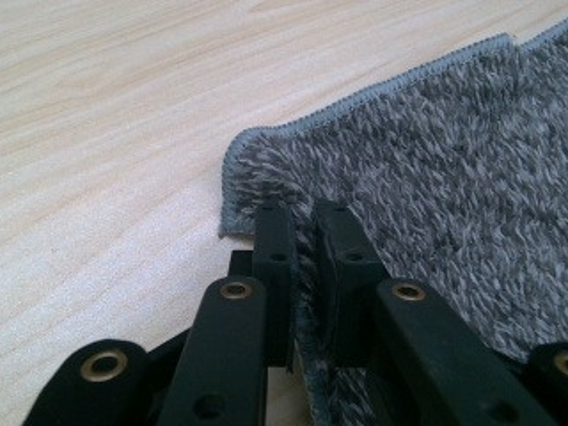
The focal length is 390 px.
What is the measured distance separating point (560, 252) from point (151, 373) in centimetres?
10.1

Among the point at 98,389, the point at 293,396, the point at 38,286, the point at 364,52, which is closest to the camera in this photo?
the point at 98,389

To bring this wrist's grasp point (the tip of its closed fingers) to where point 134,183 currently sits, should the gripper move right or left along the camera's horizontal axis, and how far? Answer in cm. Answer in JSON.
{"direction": "left", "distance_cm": 5.4}

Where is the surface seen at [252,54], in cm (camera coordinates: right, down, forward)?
(-1.3, -6.4, 15.5)

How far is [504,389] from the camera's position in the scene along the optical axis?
5.2cm

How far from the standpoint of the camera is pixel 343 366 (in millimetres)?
81

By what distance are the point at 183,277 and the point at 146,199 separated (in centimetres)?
3.0

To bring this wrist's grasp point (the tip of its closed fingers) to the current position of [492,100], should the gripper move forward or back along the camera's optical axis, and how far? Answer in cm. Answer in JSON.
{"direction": "forward", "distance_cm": 2.1}

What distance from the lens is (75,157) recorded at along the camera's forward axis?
0.129 metres

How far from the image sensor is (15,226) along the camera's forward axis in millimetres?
116

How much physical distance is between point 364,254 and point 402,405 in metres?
0.028

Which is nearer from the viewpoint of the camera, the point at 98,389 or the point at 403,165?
the point at 98,389

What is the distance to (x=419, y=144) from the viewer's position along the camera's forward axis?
0.393 ft

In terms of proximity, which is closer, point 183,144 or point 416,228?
point 416,228

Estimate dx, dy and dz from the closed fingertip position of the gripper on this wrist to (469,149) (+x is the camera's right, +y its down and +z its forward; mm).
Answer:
(52, -27, 6)

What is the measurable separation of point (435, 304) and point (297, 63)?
4.56 inches

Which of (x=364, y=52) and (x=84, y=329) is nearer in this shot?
(x=84, y=329)

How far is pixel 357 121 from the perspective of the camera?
12.3 centimetres

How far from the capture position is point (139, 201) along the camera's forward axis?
0.400 ft

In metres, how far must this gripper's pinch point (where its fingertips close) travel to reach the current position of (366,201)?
0.022

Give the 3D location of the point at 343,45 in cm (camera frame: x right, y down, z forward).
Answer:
(2.4, -6.9, 16.0)

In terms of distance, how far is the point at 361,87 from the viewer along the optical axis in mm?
149

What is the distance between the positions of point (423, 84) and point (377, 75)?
0.023 meters

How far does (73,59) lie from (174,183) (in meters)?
0.075

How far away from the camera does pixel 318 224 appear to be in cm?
9.3

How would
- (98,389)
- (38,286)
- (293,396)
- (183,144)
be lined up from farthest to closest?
(183,144), (38,286), (293,396), (98,389)

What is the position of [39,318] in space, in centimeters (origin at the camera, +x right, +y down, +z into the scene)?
(-6.8, 2.9, 10.4)
